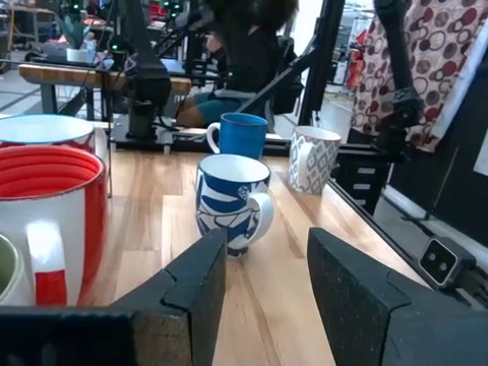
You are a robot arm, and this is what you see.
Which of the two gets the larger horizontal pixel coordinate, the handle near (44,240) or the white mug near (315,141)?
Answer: the white mug
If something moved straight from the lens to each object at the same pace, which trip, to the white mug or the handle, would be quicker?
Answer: the handle
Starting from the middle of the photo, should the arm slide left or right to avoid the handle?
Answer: right
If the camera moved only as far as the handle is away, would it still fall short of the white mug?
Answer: yes
